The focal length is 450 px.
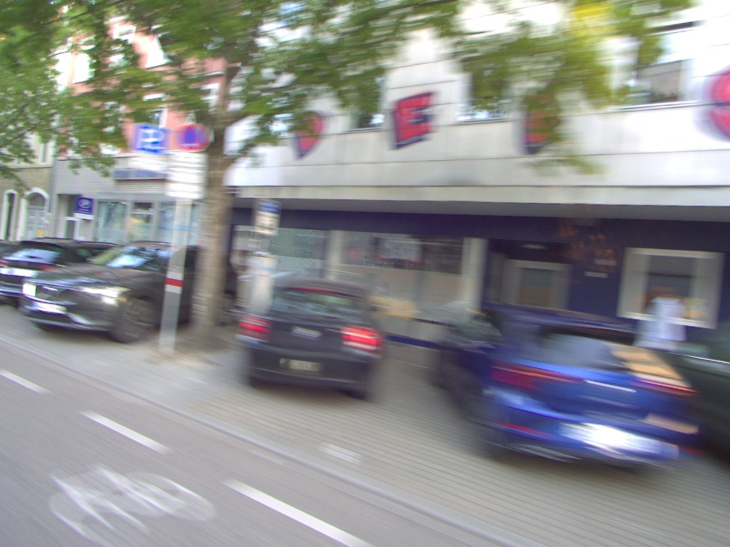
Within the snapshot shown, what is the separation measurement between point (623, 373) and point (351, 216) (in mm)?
8582

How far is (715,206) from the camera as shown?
684 centimetres

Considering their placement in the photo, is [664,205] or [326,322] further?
[664,205]

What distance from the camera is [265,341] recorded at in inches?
207

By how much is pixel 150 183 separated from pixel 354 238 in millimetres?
8134

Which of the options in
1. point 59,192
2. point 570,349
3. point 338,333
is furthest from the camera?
point 59,192

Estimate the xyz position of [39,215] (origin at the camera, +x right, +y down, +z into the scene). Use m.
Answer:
(-15.07, -2.59, 20.40)

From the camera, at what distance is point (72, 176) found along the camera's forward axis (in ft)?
61.7

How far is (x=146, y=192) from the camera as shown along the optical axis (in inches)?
639

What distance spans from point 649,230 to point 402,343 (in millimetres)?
5496

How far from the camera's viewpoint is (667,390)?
393 centimetres

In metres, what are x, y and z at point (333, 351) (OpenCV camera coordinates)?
(-0.36, 0.87, 5.16)

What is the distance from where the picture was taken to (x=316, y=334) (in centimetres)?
515

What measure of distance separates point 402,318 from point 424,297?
75cm

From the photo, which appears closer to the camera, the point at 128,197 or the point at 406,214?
the point at 406,214

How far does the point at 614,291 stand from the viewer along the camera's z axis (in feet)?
28.7

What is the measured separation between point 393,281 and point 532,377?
7.26 meters

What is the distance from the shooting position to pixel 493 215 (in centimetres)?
996

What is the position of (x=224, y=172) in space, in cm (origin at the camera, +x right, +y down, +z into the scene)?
(-237, -164, 757)

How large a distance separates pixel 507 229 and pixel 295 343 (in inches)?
247

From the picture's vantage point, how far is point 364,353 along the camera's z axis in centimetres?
520

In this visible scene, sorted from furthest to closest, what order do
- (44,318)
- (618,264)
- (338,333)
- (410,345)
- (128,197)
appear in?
(128,197) → (410,345) → (618,264) → (44,318) → (338,333)

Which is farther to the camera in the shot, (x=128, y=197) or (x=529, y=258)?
(x=128, y=197)
